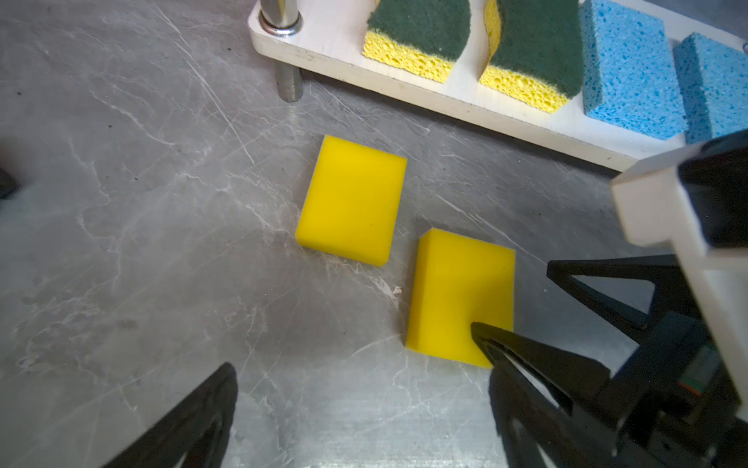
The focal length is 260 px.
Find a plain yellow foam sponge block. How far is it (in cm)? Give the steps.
Pixel: (463, 288)
Edges: (413, 291), (513, 304)
Size in the image = √((513 - 413)² + (304 - 291)²) = 101 px
Actual size ≈ 7.5 cm
Depth = focal length · actual size / size in the image = 260 · 7.5 / 101 = 19.3 cm
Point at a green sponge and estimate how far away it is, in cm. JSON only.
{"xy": [419, 31], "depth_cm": 17.7}
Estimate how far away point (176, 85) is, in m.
0.236
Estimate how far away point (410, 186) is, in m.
0.243
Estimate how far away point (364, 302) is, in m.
0.208
